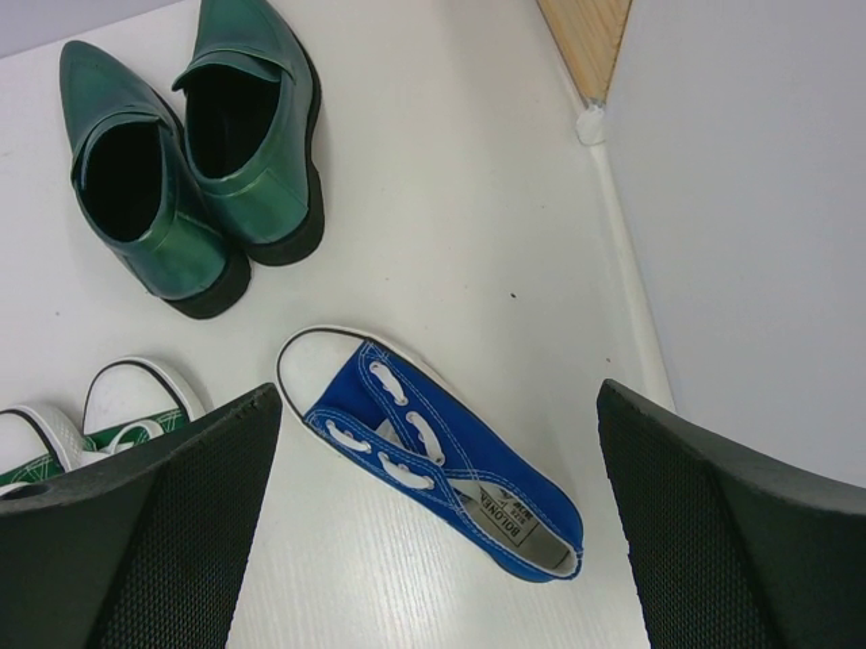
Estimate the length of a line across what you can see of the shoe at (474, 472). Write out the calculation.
Physical size ≈ 23.9 cm
Opposite edges: (288, 342), (581, 548)
Apparent size = √((581 − 288)² + (548 − 342)²) = 358 px
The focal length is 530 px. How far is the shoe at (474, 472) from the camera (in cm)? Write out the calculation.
Distance = focal length × physical size ÷ apparent size = 530 × 23.9 ÷ 358 = 35.4 cm
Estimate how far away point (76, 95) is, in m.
0.45
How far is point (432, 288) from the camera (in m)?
0.43
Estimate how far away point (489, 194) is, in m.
0.45
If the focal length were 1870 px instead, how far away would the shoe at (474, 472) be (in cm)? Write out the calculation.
Distance = focal length × physical size ÷ apparent size = 1870 × 23.9 ÷ 358 = 124.8 cm
